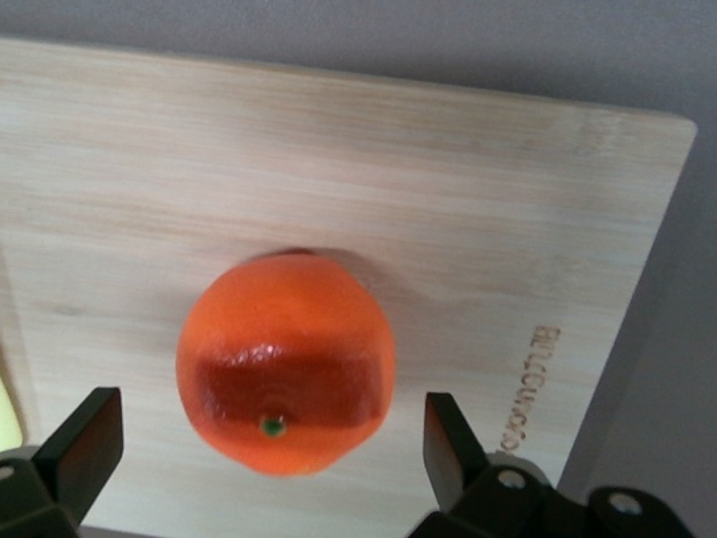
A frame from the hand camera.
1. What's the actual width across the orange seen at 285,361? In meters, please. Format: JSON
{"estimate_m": 0.073}
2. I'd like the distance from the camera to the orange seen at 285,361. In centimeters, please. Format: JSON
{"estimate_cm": 15.7}
